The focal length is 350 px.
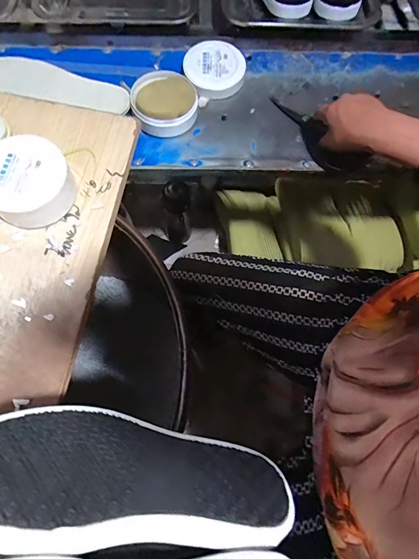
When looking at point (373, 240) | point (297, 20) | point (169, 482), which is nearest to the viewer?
point (169, 482)

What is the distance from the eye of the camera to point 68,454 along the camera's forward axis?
0.25 meters

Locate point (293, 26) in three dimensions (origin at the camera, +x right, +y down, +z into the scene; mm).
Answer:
(138, -415, 554)

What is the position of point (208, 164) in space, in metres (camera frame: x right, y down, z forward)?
(-0.001, -0.180, 0.533)

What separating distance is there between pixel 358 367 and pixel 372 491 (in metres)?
0.08

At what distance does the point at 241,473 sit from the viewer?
288mm

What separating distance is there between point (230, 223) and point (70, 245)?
1.988ft

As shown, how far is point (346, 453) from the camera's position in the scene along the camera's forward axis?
10.26 inches

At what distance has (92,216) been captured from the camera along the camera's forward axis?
44.6 cm

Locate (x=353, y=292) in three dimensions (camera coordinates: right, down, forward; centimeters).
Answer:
(18.8, 1.6, 45.1)

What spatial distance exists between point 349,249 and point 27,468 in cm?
86.1

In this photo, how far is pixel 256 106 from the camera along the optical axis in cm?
57.7

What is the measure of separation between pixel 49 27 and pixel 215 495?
30.07 inches

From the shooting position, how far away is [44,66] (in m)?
0.55

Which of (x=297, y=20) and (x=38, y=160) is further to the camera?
(x=297, y=20)

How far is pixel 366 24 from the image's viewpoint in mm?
561

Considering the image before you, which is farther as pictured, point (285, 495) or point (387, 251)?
point (387, 251)

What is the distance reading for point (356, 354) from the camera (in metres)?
0.28

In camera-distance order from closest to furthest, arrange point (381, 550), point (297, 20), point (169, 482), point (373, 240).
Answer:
1. point (381, 550)
2. point (169, 482)
3. point (297, 20)
4. point (373, 240)

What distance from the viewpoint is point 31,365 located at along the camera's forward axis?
39.0 centimetres

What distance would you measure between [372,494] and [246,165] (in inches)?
17.35

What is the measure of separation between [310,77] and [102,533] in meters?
0.70

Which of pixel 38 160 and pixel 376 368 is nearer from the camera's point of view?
pixel 376 368
